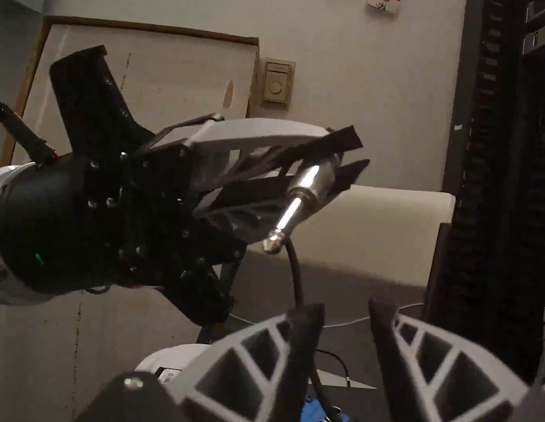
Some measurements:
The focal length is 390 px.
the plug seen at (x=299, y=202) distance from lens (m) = 0.136
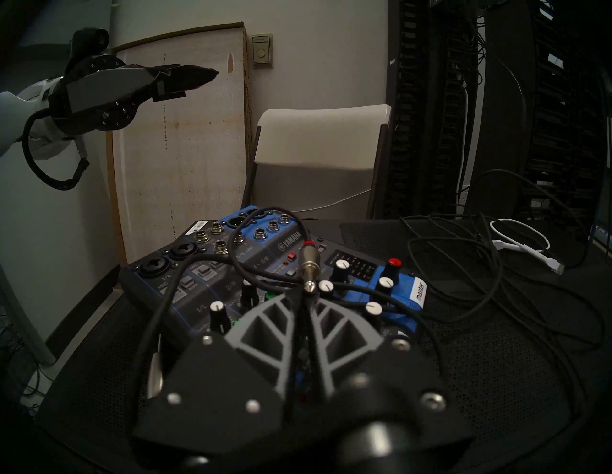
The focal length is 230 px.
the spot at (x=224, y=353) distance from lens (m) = 0.070
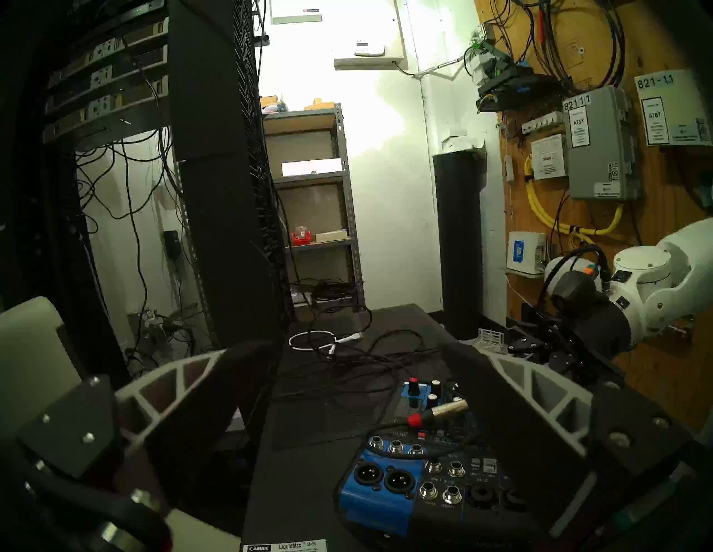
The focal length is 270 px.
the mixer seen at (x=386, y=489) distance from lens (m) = 0.176
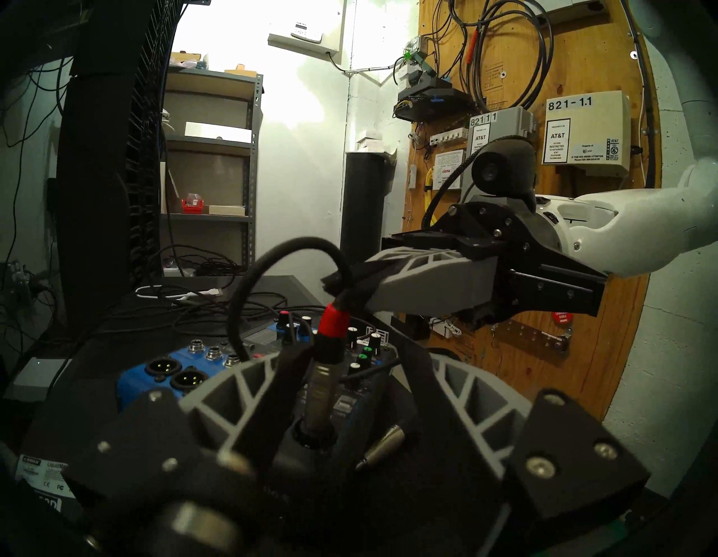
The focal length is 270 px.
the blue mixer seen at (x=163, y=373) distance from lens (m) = 0.155
